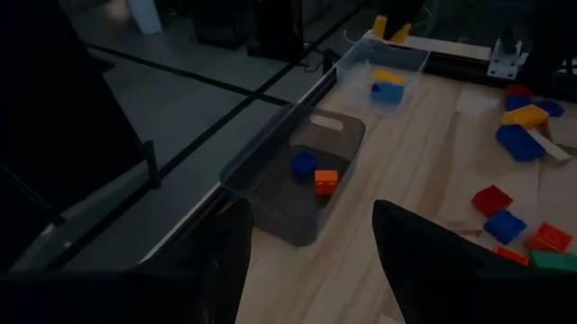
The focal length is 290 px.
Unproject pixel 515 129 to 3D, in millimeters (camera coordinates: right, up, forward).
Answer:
(373, 60, 479)

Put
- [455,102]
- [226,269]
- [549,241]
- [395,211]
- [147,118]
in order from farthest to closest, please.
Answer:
[147,118] > [455,102] > [549,241] > [395,211] > [226,269]

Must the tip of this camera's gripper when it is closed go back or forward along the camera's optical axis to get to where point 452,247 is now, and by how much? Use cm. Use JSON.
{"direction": "back", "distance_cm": 4.1}

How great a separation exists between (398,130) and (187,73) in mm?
2414

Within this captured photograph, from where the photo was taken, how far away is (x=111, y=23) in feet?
11.65

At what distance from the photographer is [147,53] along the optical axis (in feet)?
9.50

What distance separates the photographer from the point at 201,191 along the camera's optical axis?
158.7 centimetres

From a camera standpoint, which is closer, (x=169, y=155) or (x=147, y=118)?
(x=169, y=155)

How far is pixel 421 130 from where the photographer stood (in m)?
0.53

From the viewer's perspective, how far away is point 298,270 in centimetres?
36.4

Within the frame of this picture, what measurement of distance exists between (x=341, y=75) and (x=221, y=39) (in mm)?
2516

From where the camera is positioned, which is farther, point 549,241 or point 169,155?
point 169,155

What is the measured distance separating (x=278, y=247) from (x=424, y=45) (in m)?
0.66

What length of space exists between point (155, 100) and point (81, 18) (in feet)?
8.46

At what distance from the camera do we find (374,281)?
0.35m

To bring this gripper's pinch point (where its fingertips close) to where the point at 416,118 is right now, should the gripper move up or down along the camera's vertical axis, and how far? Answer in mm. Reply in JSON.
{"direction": "up", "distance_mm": 108}

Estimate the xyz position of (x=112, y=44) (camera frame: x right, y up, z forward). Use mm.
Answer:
(-1925, 1304, 3120)

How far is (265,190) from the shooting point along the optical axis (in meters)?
0.45

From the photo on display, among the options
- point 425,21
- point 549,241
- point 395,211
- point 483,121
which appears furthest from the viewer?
point 425,21

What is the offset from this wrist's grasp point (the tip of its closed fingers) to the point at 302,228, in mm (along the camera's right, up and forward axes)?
(4, -56, 240)

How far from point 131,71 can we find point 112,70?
209 millimetres

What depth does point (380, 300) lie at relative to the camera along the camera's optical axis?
0.33 metres

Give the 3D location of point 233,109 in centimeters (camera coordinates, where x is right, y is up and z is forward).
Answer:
(-40.7, 40.2, 210.0)

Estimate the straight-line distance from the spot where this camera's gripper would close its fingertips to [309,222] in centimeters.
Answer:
23.7

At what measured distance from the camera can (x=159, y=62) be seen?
2734mm

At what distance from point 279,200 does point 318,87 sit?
295 mm

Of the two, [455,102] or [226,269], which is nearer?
[226,269]
